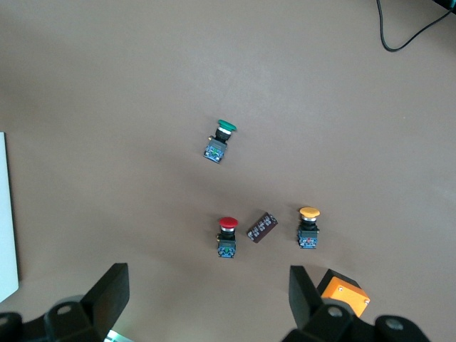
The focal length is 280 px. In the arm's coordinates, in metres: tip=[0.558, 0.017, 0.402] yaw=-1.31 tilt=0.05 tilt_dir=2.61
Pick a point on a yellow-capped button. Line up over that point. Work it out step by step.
Yellow-capped button: at (308, 211)
Where the gripper would land: (229, 171)
Gap right in the picture ≈ 0.156 m
Gap up in the picture ≈ -0.078 m
Picture right, in the arm's axes = (cos(yaw), sin(yaw)) = (cos(-1.31), sin(-1.31)) = (0.258, -0.966)
Picture up, in the arm's axes = (-sin(yaw), cos(yaw)) = (0.966, 0.258)
Move = gap right × picture right + gap up × picture up = 0.156 × (0.258, -0.966) + (-0.078) × (0.966, 0.258) = (-0.035, -0.171) m
Target = tip + move = (0.558, 0.017) + (-0.035, -0.171) = (0.523, -0.154) m
Distance to move = √((-0.035)² + (-0.171)²) = 0.175 m
Lined up to begin with (within 0.02 m)? 0.175 ≥ 0.02, so no
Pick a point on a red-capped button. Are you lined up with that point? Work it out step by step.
Red-capped button: at (226, 222)
Where the gripper would land: (229, 171)
Gap right in the picture ≈ -0.006 m
Gap up in the picture ≈ -0.100 m
Picture right, in the arm's axes = (cos(yaw), sin(yaw)) = (cos(-1.31), sin(-1.31)) = (0.258, -0.966)
Picture up, in the arm's axes = (-sin(yaw), cos(yaw)) = (0.966, 0.258)
Move = gap right × picture right + gap up × picture up = -0.006 × (0.258, -0.966) + (-0.100) × (0.966, 0.258) = (-0.098, -0.020) m
Target = tip + move = (0.558, 0.017) + (-0.098, -0.020) = (0.460, -0.003) m
Distance to move = √((-0.098)² + (-0.020)²) = 0.100 m
Lined up (within 0.02 m)? 0.100 ≥ 0.02, so no
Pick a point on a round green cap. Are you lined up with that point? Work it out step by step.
Round green cap: at (225, 125)
Where the gripper would land: (229, 171)
Gap right in the picture ≈ -0.005 m
Gap up in the picture ≈ 0.094 m
Picture right, in the arm's axes = (cos(yaw), sin(yaw)) = (cos(-1.31), sin(-1.31)) = (0.258, -0.966)
Picture up, in the arm's axes = (-sin(yaw), cos(yaw)) = (0.966, 0.258)
Move = gap right × picture right + gap up × picture up = -0.005 × (0.258, -0.966) + 0.094 × (0.966, 0.258) = (0.090, 0.029) m
Target = tip + move = (0.558, 0.017) + (0.090, 0.029) = (0.648, 0.046) m
Distance to move = √(0.090² + 0.029²) = 0.095 m
Lined up (within 0.02 m)? 0.095 ≥ 0.02, so no
